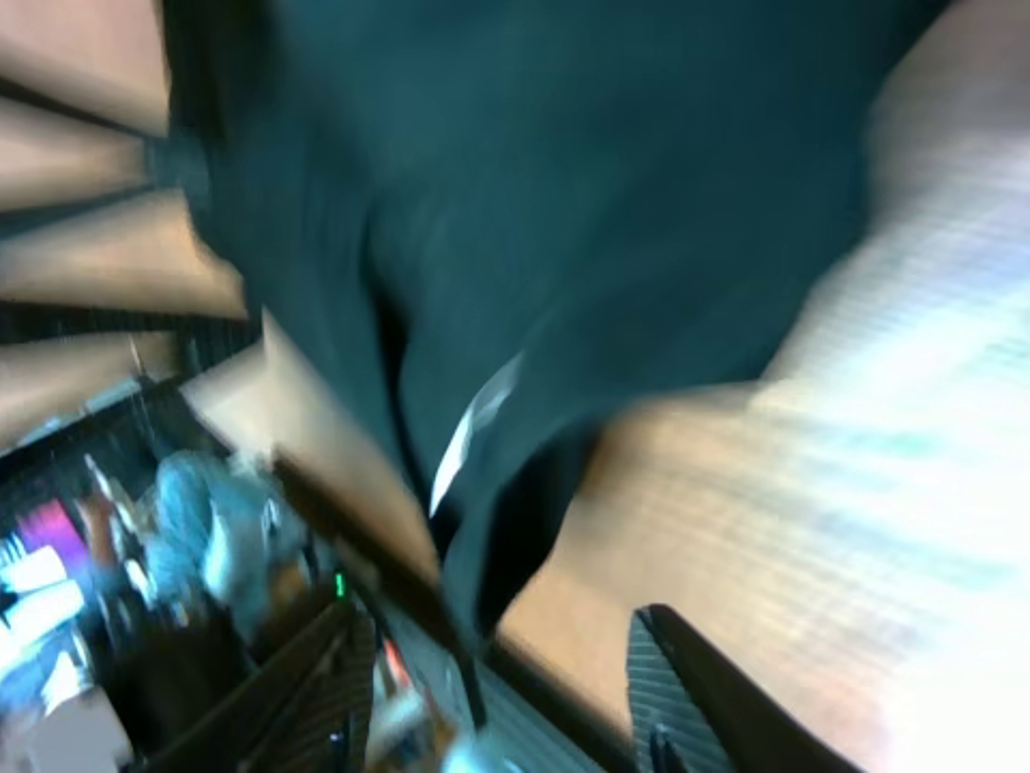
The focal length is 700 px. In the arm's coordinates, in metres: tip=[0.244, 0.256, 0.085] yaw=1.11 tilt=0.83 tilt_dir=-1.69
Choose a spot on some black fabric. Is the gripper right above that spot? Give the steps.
Black fabric: at (543, 181)
Spot straight below the gripper: (826, 350)
Gap right in the image ≈ -0.058 m
Gap up in the image ≈ 0.028 m
Image right, in the arm's axes = (cos(yaw), sin(yaw)) = (cos(1.11), sin(1.11)) = (0.445, 0.896)
Image up, in the arm's axes = (-sin(yaw), cos(yaw)) = (-0.896, 0.445)
Move = gap right × image right + gap up × image up = -0.058 × (0.445, 0.896) + 0.028 × (-0.896, 0.445) = (-0.051, -0.040) m
Target = tip + move = (0.244, 0.256) + (-0.051, -0.040) = (0.193, 0.216) m
Length of the move = √((-0.051)² + (-0.040)²) = 0.065 m
Lined up (within 0.02 m)? 0.065 ≥ 0.02, so no
